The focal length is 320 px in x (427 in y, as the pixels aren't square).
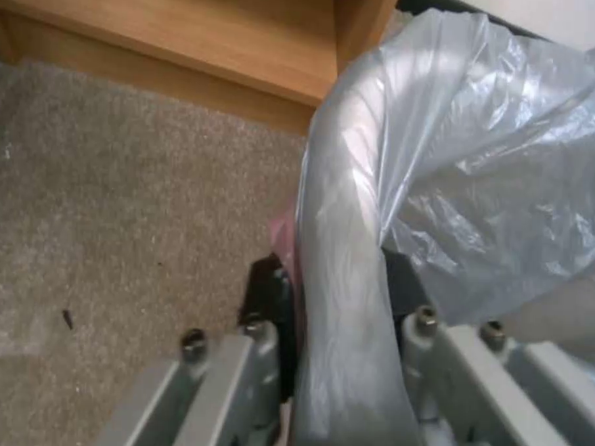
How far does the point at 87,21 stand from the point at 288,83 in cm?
22.6

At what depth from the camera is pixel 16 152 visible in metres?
0.343

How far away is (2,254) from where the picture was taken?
313 mm

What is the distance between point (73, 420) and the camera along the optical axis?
289 mm

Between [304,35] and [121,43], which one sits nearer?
[121,43]

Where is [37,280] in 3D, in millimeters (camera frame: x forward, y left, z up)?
(315, 257, -42)

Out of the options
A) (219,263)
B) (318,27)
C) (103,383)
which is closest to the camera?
(103,383)

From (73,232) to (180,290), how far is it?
0.395 feet

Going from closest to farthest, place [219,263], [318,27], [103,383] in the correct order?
[103,383]
[219,263]
[318,27]

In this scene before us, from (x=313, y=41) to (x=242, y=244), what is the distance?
0.234 metres

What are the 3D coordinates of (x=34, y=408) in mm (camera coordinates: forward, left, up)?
(284, 236, -125)

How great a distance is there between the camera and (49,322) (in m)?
0.307

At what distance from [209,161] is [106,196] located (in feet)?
0.391

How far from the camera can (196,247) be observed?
0.368m

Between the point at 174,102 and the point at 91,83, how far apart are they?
0.095 meters

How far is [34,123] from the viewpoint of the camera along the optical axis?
0.357 meters

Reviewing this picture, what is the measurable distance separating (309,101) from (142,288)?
25.9 cm

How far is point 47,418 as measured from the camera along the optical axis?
0.284 metres

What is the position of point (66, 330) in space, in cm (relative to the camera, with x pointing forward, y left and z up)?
(30.9, 22.5, -7.8)

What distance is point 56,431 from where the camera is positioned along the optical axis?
28.3 centimetres

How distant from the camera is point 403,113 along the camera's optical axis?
14.5 cm

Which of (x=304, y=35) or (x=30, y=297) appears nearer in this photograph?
(x=30, y=297)

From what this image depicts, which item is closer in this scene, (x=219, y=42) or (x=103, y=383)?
(x=103, y=383)
